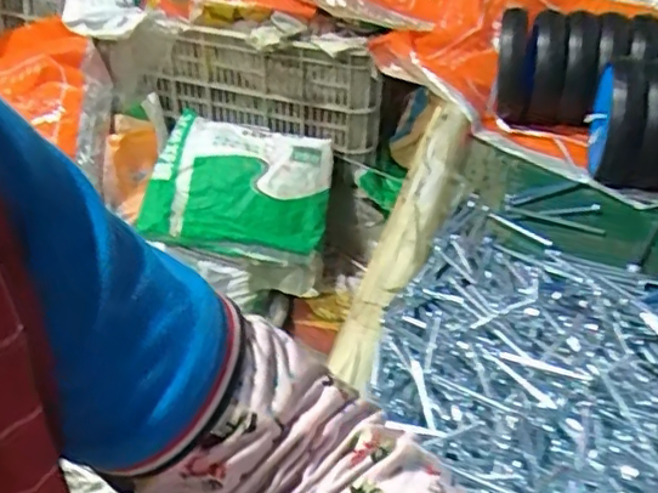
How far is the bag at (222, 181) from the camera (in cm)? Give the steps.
Edge pixels: (148, 181), (326, 220)
Real span ≈ 36.0 cm
Apparent span = √((326 − 148)² + (220 − 181)²) = 182 px
Focal length ≈ 700 px
Depth = focal length × real span / apparent span = 700 × 36.0 / 182 = 138.5 cm
